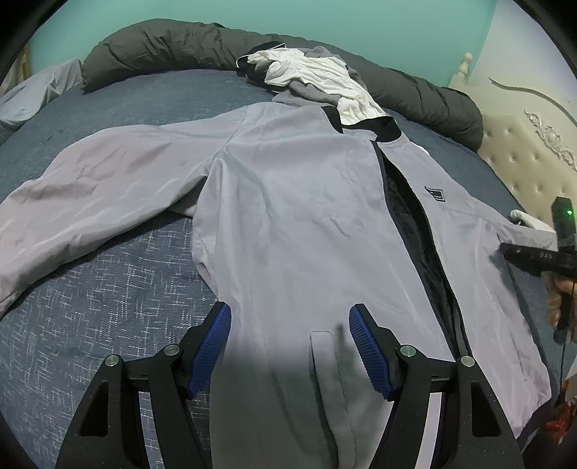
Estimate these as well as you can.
The camera's distance to the surface at <268, 381> comes out to 113mm.
The surface at <114, 339> and the surface at <453, 182> sit about 553mm from each other.
Looking at the surface at <114, 339> and the surface at <394, 193>, the one further back is the surface at <394, 193>.
From the lens, the surface at <311, 95> is about 432mm away.
Measured from the camera, the surface at <309, 271> is 165mm away.
The z-distance from the camera to the surface at <453, 182> is 350mm.
